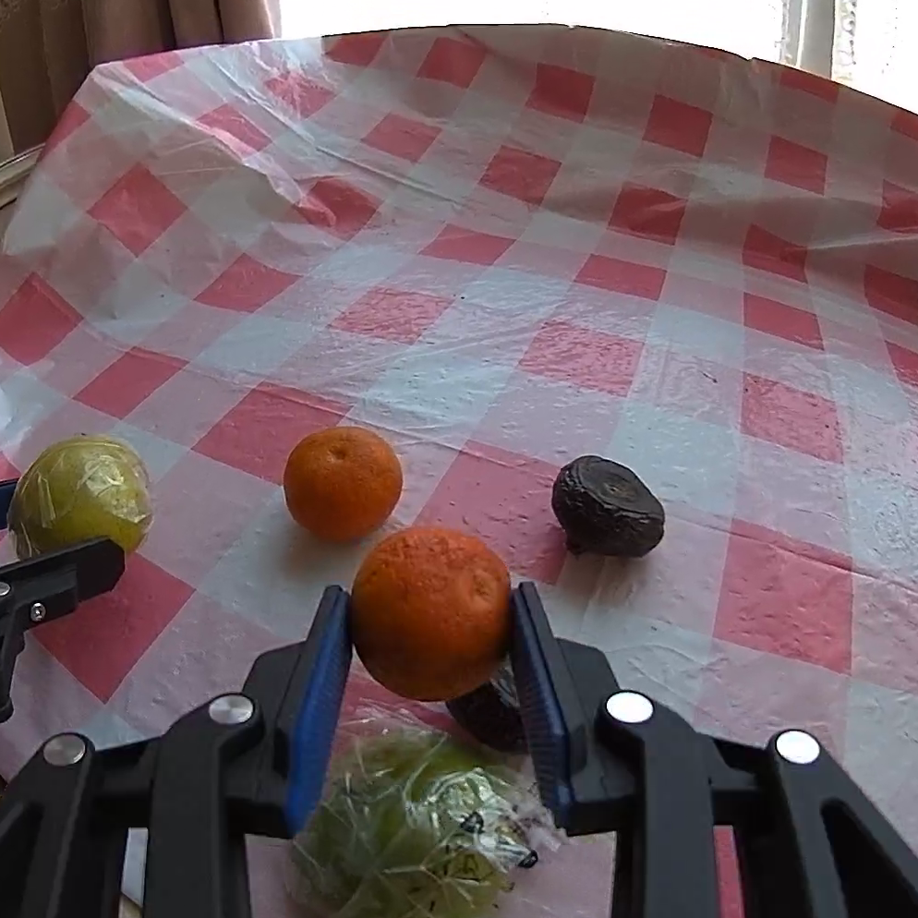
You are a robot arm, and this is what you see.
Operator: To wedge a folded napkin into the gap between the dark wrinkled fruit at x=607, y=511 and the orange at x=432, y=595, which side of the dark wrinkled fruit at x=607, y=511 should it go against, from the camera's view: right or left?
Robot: left
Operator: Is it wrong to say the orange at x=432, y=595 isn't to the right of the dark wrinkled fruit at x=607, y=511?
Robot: no
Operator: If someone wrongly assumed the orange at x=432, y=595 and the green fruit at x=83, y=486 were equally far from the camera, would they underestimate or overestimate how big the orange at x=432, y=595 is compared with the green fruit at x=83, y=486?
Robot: overestimate
